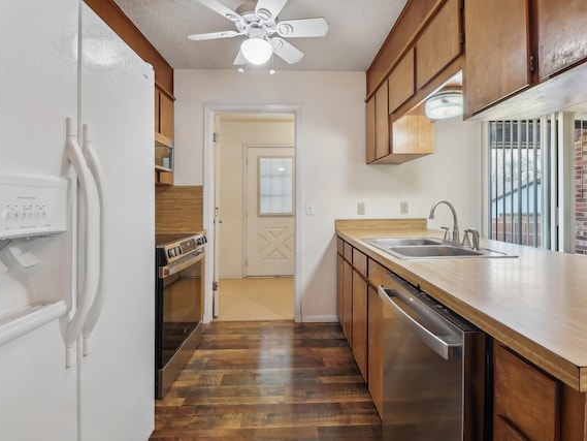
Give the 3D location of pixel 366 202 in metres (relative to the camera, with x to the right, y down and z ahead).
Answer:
(0.70, -0.17, 3.13)

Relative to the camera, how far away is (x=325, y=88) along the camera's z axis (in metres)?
3.13

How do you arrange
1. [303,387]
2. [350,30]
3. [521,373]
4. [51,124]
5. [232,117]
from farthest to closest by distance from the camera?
[232,117], [350,30], [303,387], [51,124], [521,373]

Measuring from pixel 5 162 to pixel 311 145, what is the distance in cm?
257

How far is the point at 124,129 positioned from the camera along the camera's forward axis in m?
1.25

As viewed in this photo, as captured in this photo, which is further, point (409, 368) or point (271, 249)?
point (271, 249)

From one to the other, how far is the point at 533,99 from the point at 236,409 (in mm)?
2026

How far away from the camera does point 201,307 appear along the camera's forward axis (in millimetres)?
2996

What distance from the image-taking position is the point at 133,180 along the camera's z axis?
1.32 meters

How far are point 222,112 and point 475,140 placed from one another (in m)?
2.41

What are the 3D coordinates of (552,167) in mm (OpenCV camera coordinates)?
(2181, -443, 2694)

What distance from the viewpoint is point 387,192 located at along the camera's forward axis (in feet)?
10.3

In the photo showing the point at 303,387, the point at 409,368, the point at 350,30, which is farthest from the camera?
the point at 350,30

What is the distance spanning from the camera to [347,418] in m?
1.72

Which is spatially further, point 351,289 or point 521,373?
point 351,289

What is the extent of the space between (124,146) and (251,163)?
12.7 ft

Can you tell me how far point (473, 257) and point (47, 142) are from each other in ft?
5.12

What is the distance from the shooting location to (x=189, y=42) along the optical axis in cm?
263

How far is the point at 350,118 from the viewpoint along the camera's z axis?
123 inches

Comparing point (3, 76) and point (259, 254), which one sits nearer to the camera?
point (3, 76)

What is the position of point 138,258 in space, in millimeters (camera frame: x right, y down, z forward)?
(-628, 155, 1371)

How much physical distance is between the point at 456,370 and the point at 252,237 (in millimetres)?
4442

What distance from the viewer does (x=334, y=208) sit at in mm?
3135
